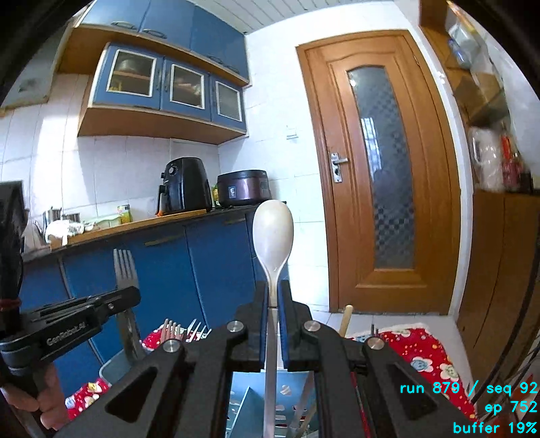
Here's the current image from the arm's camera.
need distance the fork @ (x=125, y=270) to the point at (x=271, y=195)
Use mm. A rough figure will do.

1279

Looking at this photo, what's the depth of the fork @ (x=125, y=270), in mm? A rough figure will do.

164

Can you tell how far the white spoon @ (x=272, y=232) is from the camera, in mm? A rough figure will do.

135

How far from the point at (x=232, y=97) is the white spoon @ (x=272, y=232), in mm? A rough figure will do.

1476

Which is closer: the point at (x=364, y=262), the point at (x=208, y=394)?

point at (x=208, y=394)

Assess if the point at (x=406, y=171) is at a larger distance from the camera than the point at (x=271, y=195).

nope

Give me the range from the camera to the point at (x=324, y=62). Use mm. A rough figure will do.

989

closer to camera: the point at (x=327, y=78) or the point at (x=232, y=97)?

point at (x=327, y=78)

